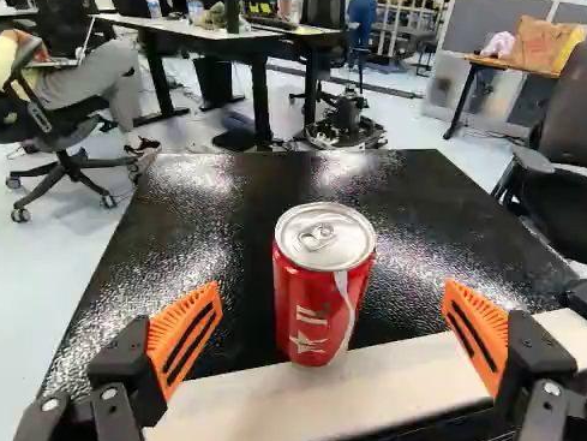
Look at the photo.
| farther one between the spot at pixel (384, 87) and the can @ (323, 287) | The spot at pixel (384, 87) |
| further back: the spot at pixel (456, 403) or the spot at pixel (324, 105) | The spot at pixel (324, 105) |
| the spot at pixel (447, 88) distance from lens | 3.05 m |
